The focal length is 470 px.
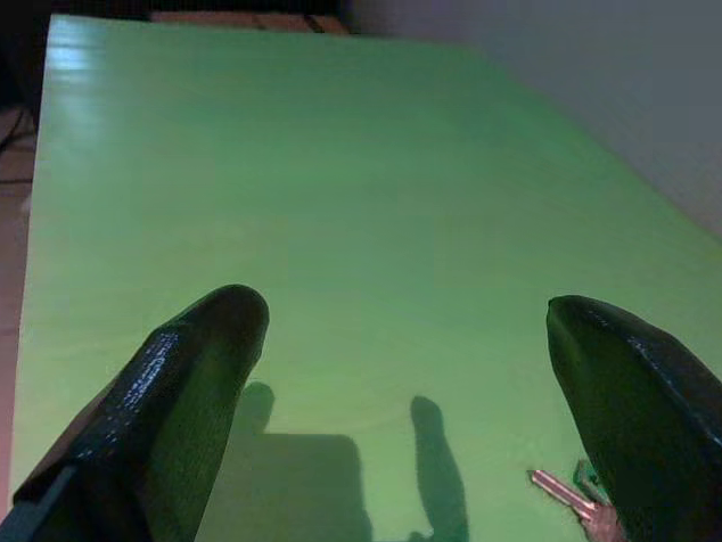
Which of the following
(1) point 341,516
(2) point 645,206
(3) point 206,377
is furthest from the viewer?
(2) point 645,206

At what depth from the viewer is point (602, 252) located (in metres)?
0.32

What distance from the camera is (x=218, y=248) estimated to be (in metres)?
0.25

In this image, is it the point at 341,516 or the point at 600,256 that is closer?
the point at 341,516

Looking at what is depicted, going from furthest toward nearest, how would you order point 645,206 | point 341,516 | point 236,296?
point 645,206 > point 341,516 > point 236,296

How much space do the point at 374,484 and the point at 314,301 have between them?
94mm

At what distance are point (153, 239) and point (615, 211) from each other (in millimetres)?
335

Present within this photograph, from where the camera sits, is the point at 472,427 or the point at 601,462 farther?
the point at 472,427

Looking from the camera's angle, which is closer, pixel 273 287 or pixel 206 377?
pixel 206 377

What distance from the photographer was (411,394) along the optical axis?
211 millimetres

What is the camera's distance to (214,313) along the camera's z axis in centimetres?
8.4

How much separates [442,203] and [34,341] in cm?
24.5

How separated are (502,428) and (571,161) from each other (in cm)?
28.7

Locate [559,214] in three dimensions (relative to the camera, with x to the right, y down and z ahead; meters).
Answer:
(0.148, -0.042, 0.341)

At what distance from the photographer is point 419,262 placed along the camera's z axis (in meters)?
0.27

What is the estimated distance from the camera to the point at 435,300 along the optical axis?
25.5cm

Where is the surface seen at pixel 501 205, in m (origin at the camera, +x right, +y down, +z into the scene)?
(0.103, -0.047, 0.334)

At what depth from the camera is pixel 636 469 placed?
0.07 meters

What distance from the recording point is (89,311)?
0.21 m

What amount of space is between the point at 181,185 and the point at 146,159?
1.37 inches

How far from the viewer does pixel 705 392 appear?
62mm

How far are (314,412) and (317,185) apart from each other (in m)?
0.17

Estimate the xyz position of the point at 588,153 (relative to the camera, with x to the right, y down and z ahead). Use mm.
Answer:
(211, -110, 424)
